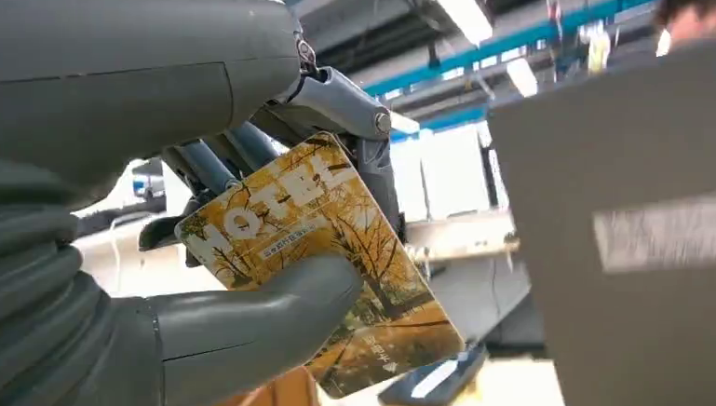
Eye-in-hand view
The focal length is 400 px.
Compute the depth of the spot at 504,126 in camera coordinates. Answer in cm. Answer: 19.7 cm
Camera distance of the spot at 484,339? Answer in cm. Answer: 230.2 cm
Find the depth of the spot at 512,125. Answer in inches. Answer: 7.7 in
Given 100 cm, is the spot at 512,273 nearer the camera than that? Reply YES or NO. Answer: NO
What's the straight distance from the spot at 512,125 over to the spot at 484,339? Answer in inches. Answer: 92.8 in
